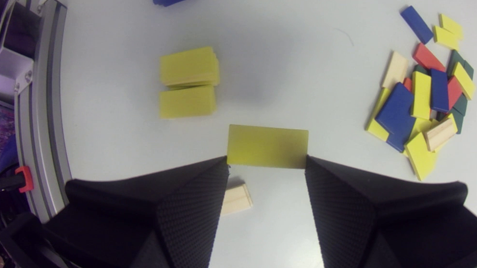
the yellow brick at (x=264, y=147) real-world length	2.0 inches
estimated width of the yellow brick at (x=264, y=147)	1.0 inches
